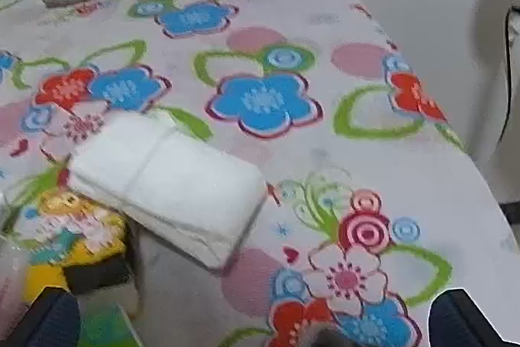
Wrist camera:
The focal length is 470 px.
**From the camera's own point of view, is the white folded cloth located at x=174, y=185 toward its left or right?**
Left.

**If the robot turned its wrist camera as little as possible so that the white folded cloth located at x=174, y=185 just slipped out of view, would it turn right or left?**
Right.

